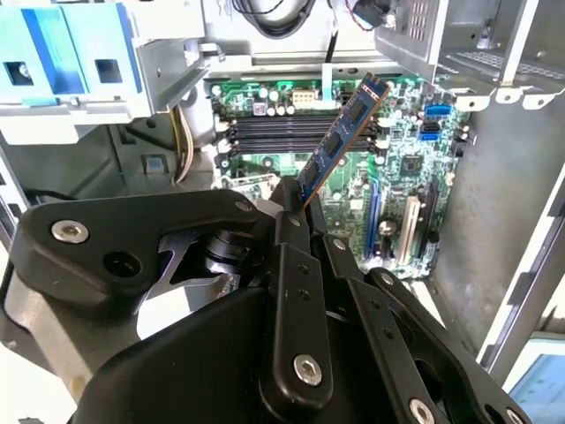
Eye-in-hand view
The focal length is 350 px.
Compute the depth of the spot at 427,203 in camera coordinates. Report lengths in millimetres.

376

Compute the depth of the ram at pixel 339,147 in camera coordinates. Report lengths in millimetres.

134

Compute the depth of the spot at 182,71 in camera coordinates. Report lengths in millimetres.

242

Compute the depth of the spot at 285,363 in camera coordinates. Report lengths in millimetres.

62

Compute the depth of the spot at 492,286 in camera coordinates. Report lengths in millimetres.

309

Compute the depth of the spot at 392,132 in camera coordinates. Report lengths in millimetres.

338

